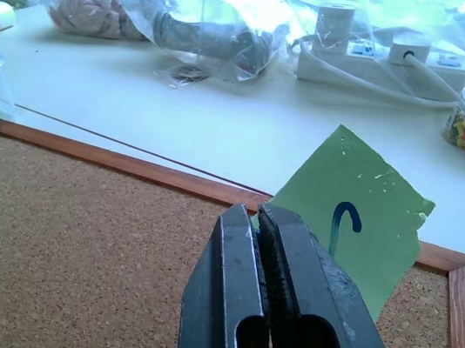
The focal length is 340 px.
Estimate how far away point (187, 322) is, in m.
0.06
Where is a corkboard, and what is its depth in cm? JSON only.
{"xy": [68, 256], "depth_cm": 19.4}
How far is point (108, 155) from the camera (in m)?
0.27
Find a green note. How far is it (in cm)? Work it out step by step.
Location: (347, 182)
Opposite edges: (300, 169), (410, 267)
Size in pixels = sqrt((410 - 300)**2 + (267 - 169)**2) = 147 px
Physical size ~ 5.2 cm
Distance = focal length * physical size / size in pixels = 340 * 5.2 / 147 = 12.0 cm
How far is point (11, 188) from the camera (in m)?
0.24
